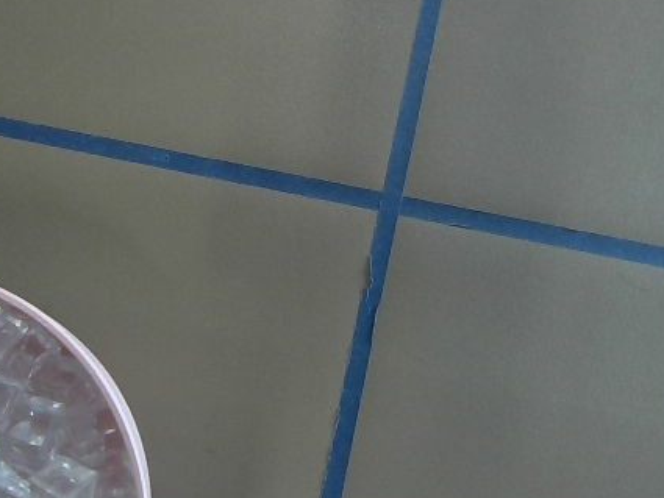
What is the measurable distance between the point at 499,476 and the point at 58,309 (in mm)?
235

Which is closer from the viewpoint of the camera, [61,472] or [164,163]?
[61,472]

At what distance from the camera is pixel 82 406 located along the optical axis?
30.7cm

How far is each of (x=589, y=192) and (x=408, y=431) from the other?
15.0 cm

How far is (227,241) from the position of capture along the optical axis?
36.7cm

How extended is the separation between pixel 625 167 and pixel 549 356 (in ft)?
0.337

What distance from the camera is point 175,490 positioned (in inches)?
14.00

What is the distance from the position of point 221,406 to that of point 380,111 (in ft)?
0.560

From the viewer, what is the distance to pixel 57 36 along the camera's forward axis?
1.229ft

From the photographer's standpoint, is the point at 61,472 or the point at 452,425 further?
the point at 452,425

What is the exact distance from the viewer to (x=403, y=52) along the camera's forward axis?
0.377 metres

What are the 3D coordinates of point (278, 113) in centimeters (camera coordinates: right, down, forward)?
(-2.8, -7.1, 37.3)

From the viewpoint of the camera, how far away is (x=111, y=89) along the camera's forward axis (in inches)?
14.66

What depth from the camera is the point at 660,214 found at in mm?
372

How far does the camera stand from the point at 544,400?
1.191ft

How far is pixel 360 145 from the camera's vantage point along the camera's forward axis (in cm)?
37.2

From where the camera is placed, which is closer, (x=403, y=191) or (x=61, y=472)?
(x=61, y=472)

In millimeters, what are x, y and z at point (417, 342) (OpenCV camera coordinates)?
(42, 47, 364)

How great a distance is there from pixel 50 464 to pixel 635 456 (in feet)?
0.892

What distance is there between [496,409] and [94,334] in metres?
0.204

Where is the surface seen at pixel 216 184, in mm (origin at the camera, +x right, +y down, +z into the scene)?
(-60, -33, 369)
